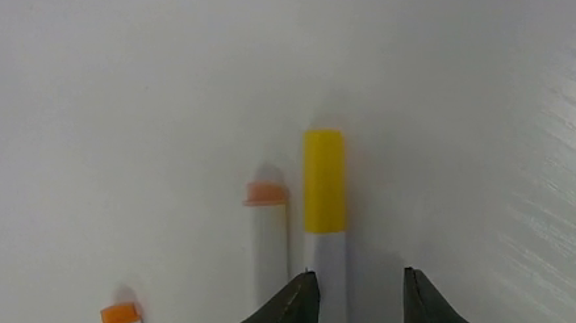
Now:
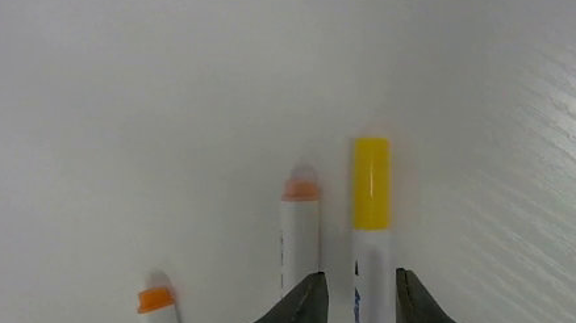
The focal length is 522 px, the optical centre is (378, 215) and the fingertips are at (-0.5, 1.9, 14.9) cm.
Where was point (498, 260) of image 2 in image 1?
[487, 266]
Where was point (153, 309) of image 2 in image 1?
out of view
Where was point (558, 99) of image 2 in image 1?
[550, 80]
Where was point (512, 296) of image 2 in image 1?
[505, 306]
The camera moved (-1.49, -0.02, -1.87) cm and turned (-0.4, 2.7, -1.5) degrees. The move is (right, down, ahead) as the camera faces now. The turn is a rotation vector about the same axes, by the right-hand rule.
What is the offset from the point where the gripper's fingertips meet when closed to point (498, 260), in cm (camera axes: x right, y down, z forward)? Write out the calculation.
In image 1: (487, 266)
Lens distortion: small
Corrected for the turn = (487, 266) rotated by (0.4, -2.7, 1.5) degrees = (460, 264)
Shift in x = 460 − 498 = -38 px
Pixels from centre = 460 − 378 = 82 px
Depth = (focal length × move right − pixels from centre × move ahead) / shift = (522 × (-1.49) − 82 × (-1.87)) / (-38) = (-777.78 − (-153.34)) / (-38) = -624.44 / (-38) = 16.4 cm
Right of the camera = (x − centre x) × depth / focal length = (498 − 378) × 16.4 / 522 = 3.8 cm
Down from the camera = (y − centre y) × depth / focal length = (260 − 215) × 16.4 / 522 = 1.4 cm
Offset = (right, down, depth) − fingertips = (3.8, 1.4, 16.4) − (-0.5, 1.9, 14.9) = (4.3, -0.5, 1.5) cm
Is that point where the fingertips would close? maybe
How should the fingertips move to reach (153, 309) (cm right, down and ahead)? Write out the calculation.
In image 1: out of view, so can't triangulate
Depth ≈ 18.5 cm
Right of the camera = (x − centre x) × depth / focal length = (153 − 378) × 18.5 / 522 = -8.0 cm
Down from the camera = (y − centre y) × depth / focal length = (309 − 215) × 18.5 / 522 = 3.3 cm
Offset = (right, down, depth) − fingertips = (-8.0, 3.3, 18.5) − (-0.5, 1.9, 14.9) = (-7.5, 1.4, 3.6) cm
Is that point where the fingertips would close? no
